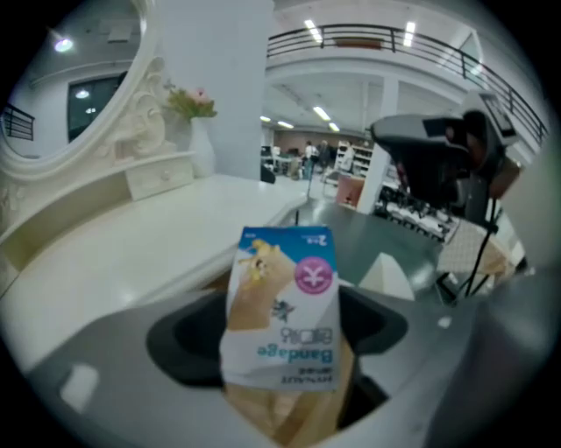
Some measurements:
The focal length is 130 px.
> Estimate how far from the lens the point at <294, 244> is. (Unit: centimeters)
The z-distance from the camera to the point at <294, 244> is 10.2 centimeters.
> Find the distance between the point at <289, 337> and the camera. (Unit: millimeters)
From the lens, the point at <289, 337> is about 67 millimeters away.
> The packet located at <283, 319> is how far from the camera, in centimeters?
From the viewpoint of this photo, the packet located at <283, 319> is 7.3 centimeters away.
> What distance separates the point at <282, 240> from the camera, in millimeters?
The point at <282, 240> appears at a camera distance of 104 millimeters.
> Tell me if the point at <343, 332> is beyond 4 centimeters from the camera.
Yep
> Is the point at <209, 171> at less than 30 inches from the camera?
Yep
